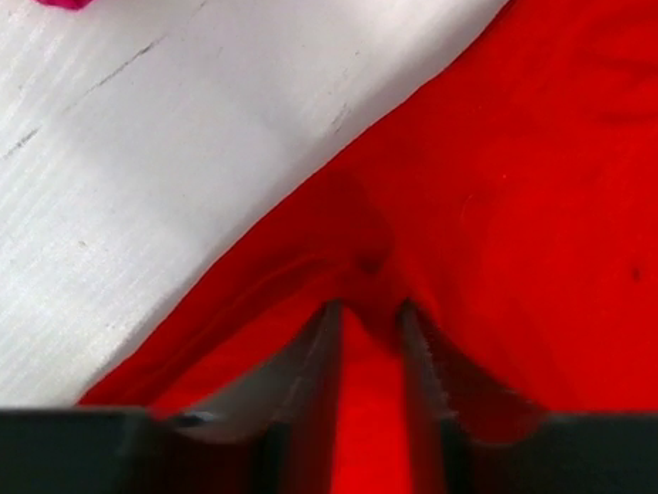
(1) How much distance separates the camera from the point at (577, 111)? Round it.
Solution: 18 cm.
(2) How much distance separates the camera from the point at (182, 166)? Round it.
Solution: 16 cm.
(3) How much distance separates the camera from the point at (539, 325)? Round it.
Solution: 20 cm.
(4) How much distance separates the camera from the point at (229, 148)? Round it.
Solution: 16 cm.
(5) How much distance separates the camera from the point at (495, 173)? Round it.
Solution: 17 cm.
